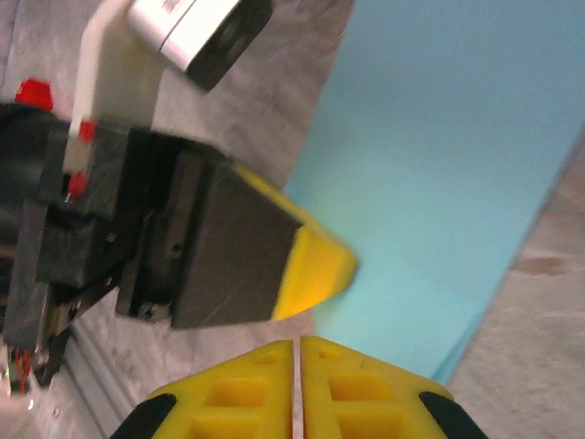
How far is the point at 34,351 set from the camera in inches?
3.73

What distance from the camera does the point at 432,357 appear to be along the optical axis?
127 mm

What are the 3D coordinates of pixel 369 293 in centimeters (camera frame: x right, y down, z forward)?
(3.1, 2.9, 14.4)

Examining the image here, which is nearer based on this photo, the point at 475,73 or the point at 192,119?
the point at 475,73

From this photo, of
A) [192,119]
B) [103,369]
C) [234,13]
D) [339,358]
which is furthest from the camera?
[103,369]

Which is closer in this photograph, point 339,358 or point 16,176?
point 339,358

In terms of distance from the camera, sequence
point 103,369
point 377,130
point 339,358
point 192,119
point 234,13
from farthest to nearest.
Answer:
point 103,369, point 192,119, point 377,130, point 234,13, point 339,358

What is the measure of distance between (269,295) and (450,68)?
10.4 centimetres

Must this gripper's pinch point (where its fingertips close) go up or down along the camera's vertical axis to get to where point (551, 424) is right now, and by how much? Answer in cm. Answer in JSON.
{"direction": "down", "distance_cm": 2.6}

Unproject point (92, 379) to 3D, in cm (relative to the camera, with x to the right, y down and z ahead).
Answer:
(-16.3, 12.9, 28.7)

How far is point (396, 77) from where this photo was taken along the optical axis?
0.465ft

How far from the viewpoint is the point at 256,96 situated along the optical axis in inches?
7.45

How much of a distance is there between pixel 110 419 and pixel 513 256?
0.967ft

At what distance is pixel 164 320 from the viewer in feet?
0.41

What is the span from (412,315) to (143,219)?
0.334 ft

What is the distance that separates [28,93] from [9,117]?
0.31m

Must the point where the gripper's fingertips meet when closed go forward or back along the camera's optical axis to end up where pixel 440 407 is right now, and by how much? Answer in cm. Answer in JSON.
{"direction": "back", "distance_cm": 3.4}

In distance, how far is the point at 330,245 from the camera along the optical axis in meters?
0.13

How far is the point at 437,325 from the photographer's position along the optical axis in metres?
0.13

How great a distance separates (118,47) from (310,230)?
0.08 metres

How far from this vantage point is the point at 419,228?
0.437 ft

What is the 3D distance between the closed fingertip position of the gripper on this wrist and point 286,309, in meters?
0.03

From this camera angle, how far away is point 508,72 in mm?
118

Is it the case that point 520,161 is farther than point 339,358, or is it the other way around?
point 520,161

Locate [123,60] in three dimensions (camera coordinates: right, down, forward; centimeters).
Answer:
(-5.0, -4.7, 10.4)

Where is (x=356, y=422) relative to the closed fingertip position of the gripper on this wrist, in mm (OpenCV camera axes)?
(9, -2, -35)

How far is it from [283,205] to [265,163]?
0.06m
